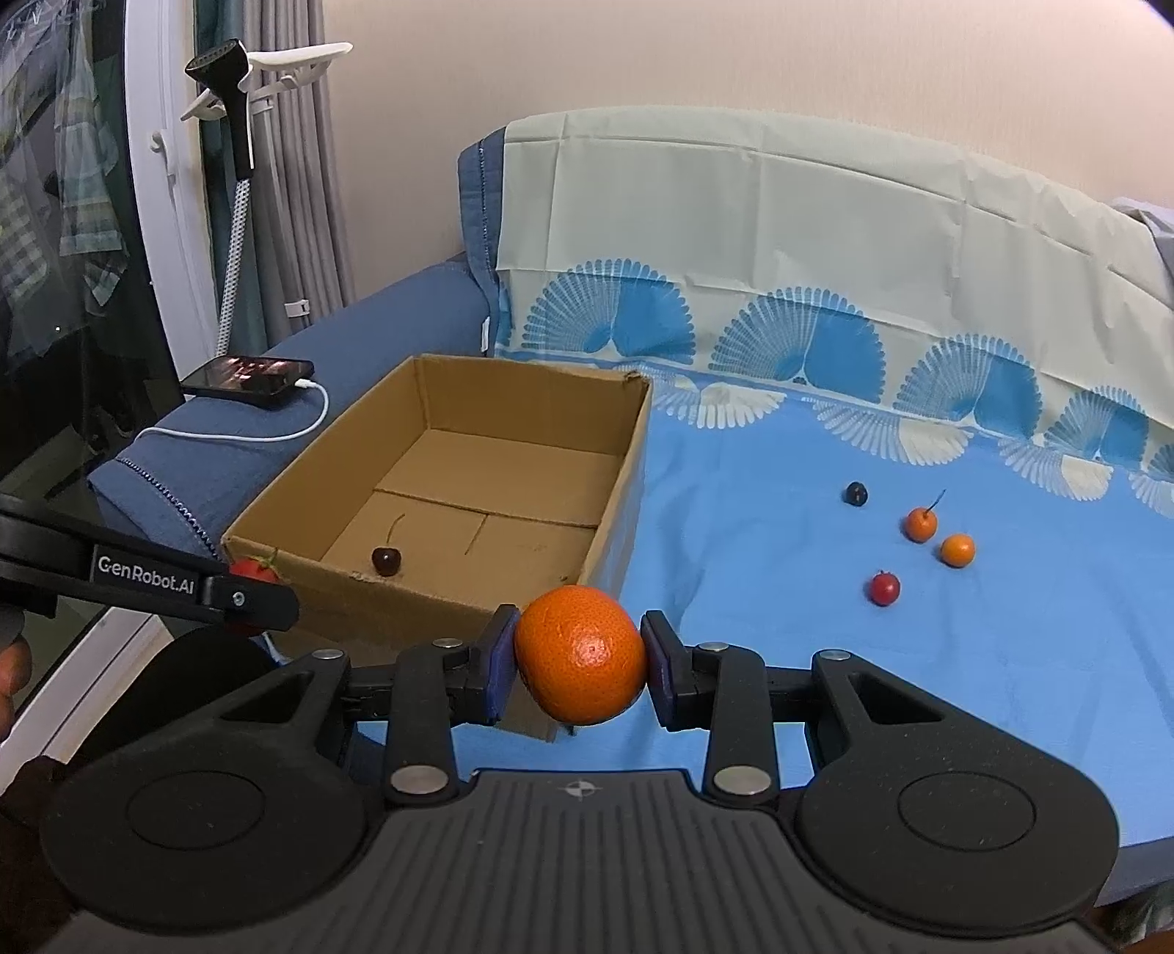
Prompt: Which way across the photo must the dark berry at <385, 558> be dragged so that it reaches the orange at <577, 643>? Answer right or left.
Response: Right

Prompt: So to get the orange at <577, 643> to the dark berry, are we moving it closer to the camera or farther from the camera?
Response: Farther

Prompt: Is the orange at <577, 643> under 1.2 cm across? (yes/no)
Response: No

